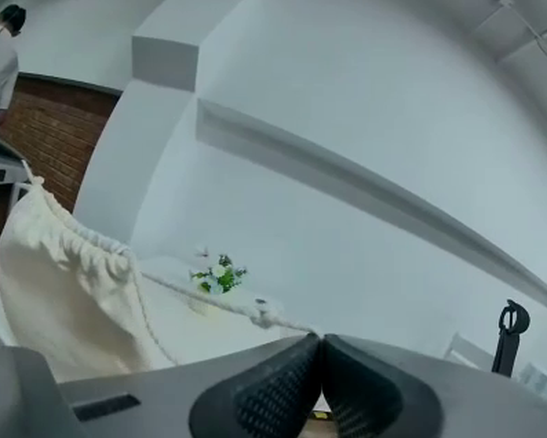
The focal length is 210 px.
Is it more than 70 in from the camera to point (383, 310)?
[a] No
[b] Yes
[a] No
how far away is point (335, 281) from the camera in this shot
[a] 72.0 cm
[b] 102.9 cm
[b] 102.9 cm
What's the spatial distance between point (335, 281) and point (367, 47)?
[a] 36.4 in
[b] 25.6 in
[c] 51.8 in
[c] 51.8 in
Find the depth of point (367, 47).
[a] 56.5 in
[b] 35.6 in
[b] 35.6 in
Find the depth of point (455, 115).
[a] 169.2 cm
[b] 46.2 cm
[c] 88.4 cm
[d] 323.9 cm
[c] 88.4 cm
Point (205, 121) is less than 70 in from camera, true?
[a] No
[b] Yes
[b] Yes
